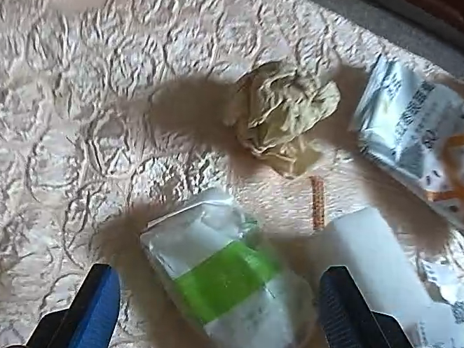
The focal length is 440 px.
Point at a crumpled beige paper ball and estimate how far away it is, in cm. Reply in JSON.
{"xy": [284, 115], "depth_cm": 20.3}
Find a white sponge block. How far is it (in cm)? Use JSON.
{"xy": [368, 262], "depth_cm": 17.8}
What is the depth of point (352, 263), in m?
0.177
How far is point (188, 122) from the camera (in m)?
0.230
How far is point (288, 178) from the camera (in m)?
0.232
